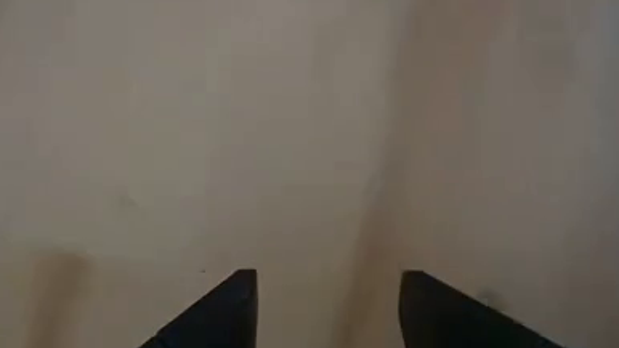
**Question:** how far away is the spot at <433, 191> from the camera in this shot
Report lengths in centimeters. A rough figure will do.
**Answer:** 14cm

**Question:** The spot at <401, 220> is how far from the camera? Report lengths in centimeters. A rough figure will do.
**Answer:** 14cm

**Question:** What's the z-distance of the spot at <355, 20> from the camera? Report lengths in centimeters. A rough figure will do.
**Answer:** 15cm

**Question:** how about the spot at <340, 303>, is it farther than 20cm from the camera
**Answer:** No

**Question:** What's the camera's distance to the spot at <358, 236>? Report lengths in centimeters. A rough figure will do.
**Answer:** 14cm

